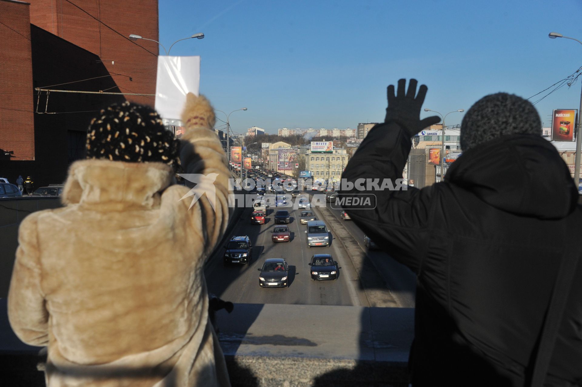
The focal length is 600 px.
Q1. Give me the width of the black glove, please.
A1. 14 centimeters

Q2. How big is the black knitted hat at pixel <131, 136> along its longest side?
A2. 25 centimeters

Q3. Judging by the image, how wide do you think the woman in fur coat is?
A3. 50 centimeters

